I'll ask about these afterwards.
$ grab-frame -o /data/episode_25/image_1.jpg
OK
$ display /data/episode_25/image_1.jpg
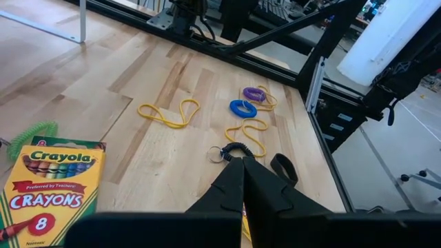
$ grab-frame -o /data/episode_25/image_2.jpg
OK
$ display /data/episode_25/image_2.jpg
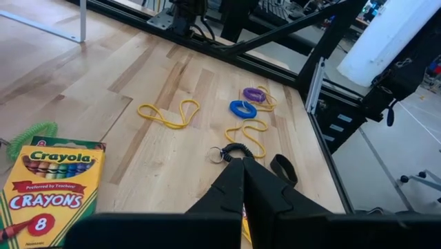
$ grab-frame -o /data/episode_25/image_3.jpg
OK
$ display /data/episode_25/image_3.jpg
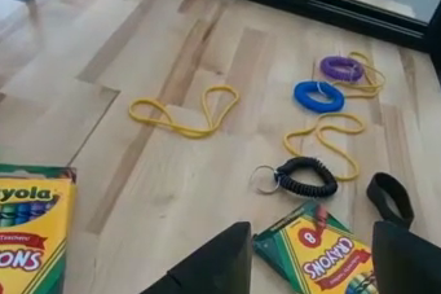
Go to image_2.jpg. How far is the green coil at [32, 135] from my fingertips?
26.1 cm.
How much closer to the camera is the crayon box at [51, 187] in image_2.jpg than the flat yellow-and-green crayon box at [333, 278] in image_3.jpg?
8.2 cm.
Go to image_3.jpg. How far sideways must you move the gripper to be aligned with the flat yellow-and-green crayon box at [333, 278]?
Right 2.7 cm.
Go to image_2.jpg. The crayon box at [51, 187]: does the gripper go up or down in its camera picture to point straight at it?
Down.
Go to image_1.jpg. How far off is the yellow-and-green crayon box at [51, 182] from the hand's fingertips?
19.7 cm.
